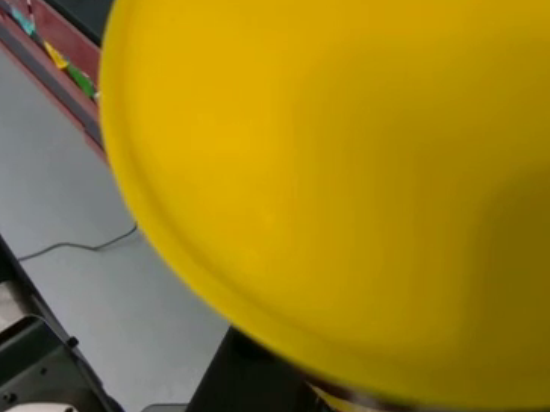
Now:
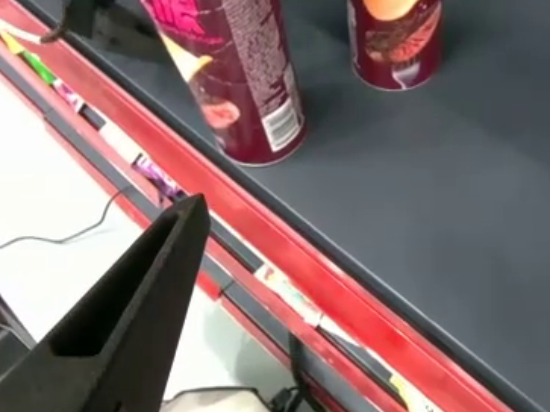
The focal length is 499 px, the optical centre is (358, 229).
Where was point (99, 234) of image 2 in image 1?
[130, 243]
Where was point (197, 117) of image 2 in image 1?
hidden
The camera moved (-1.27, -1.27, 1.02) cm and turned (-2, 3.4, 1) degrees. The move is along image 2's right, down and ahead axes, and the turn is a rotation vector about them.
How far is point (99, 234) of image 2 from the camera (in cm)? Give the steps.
Match in image 1: (130, 243)
Lens distortion: small
With the camera's turn undone = (130, 243) rotated by (2, -3.4, -1) degrees = (93, 230)
Parallax in x = 93 - 99 = -6 px, too small to triangulate
Estimated depth ≈ 136.3 cm
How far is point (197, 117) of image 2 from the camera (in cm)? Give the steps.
Match in image 1: hidden, so can't triangulate
Estimated depth ≈ 36.2 cm
